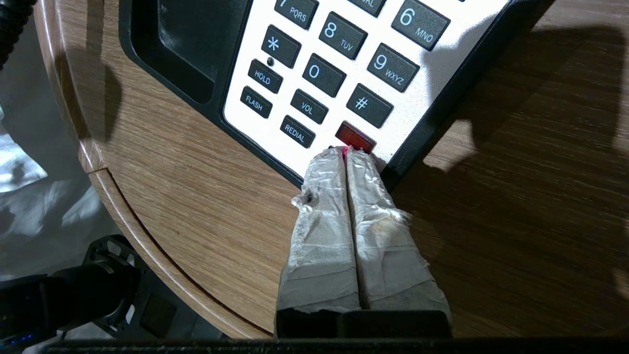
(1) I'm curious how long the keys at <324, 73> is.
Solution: ~0.6 inches.
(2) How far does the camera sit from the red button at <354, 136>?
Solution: ~4.6 inches.
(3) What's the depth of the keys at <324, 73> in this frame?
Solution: ~4.4 inches.
